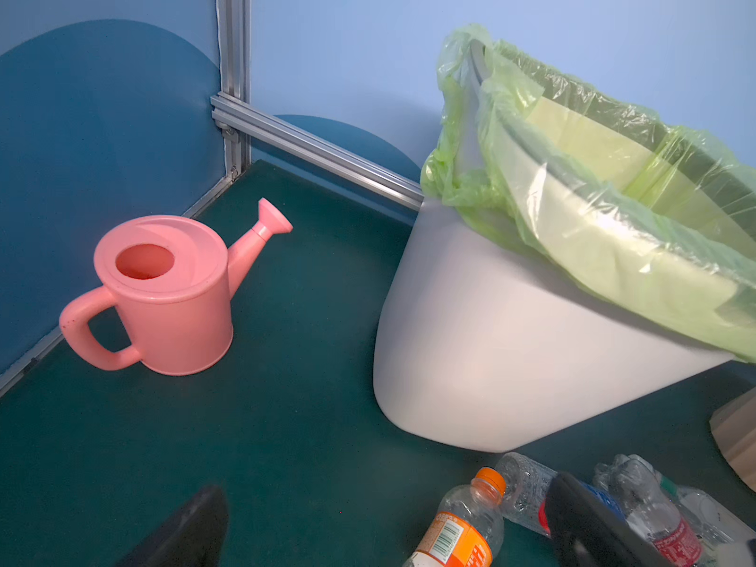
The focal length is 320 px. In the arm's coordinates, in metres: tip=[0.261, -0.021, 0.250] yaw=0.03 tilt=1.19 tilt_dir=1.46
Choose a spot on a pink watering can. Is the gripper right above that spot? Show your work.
Pink watering can: at (171, 274)
Going straight down, the gripper lands at: (285, 564)
Offset right in the picture ≈ -0.131 m
Offset up in the picture ≈ 0.167 m
Picture right, in the arm's axes = (cos(yaw), sin(yaw)) = (cos(0.03), sin(0.03)) = (1.000, 0.030)
Picture up, in the arm's axes = (-sin(yaw), cos(yaw)) = (-0.030, 1.000)
Move = offset right × picture right + offset up × picture up = -0.131 × (1.000, 0.030) + 0.167 × (-0.030, 1.000) = (-0.136, 0.163) m
Target = tip + move = (0.261, -0.021) + (-0.136, 0.163) = (0.125, 0.142) m
Distance to move = √((-0.136)² + 0.163²) = 0.212 m
Lined up (within 0.02 m)? 0.212 ≥ 0.02, so no
